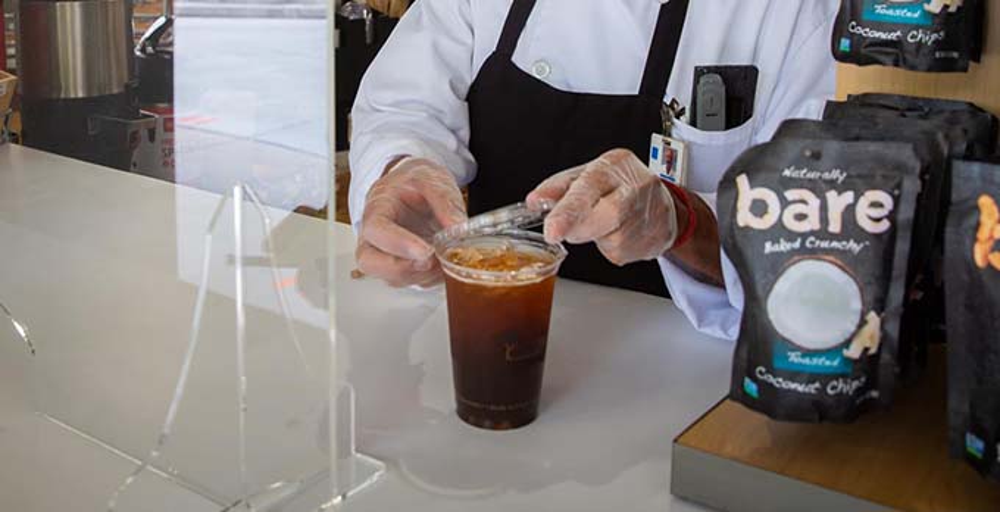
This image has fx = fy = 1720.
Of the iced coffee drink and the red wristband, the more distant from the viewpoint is the red wristband.
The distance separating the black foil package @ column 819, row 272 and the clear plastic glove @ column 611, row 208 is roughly 0.29 m.
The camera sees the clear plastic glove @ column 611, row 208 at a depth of 1.41 m.
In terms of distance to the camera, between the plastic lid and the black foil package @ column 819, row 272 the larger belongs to the plastic lid.
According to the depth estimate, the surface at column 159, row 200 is 1.21 m from the camera.
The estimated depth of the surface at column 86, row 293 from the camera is 1.31 m.
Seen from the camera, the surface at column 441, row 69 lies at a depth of 1.88 m.
